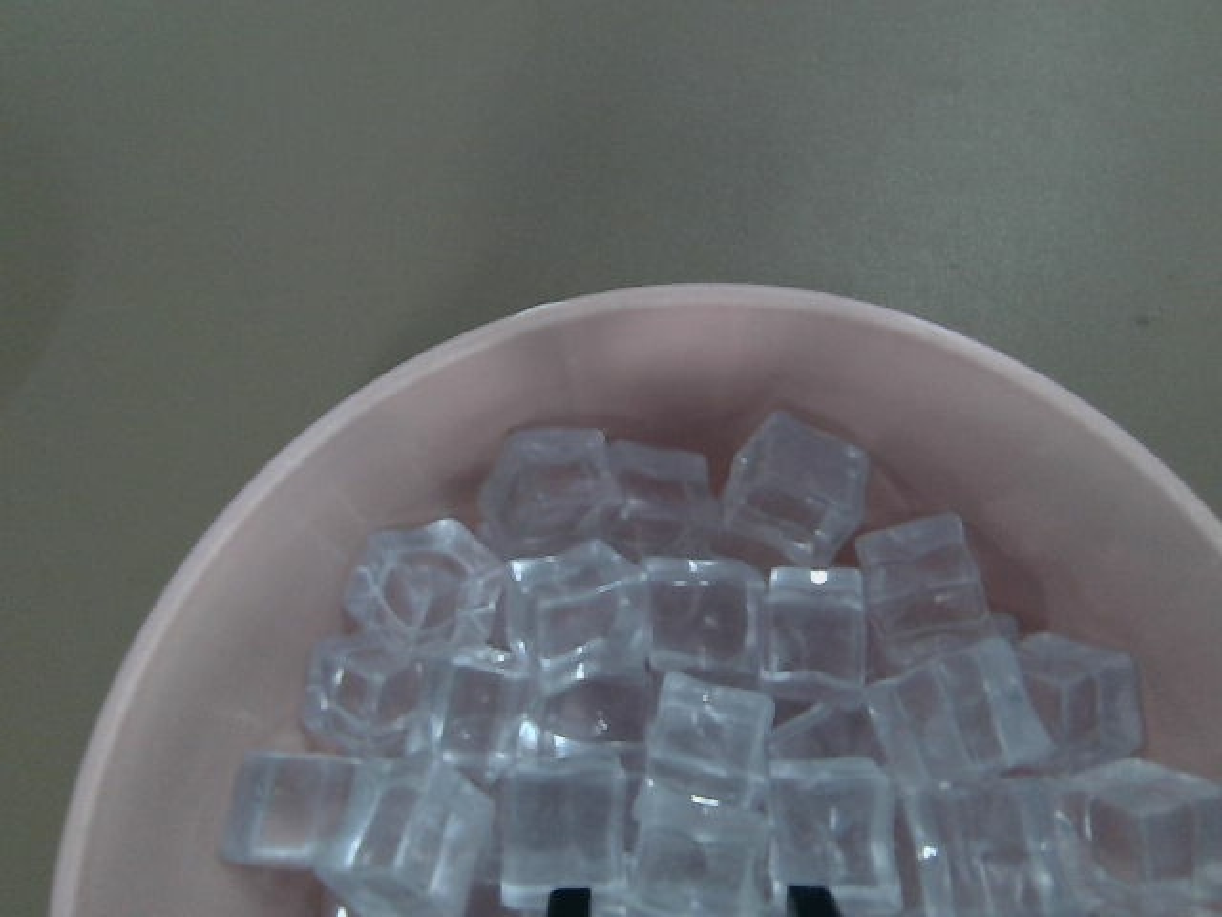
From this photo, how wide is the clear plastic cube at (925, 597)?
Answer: 23 millimeters wide.
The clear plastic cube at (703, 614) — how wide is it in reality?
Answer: 22 millimeters, roughly.
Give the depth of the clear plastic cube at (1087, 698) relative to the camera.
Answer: About 160 millimeters from the camera.
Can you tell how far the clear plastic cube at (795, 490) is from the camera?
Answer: Estimated at 184 millimeters.
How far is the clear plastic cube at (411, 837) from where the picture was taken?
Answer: The clear plastic cube at (411, 837) sits about 162 millimeters away.
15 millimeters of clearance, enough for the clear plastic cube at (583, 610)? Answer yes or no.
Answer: No
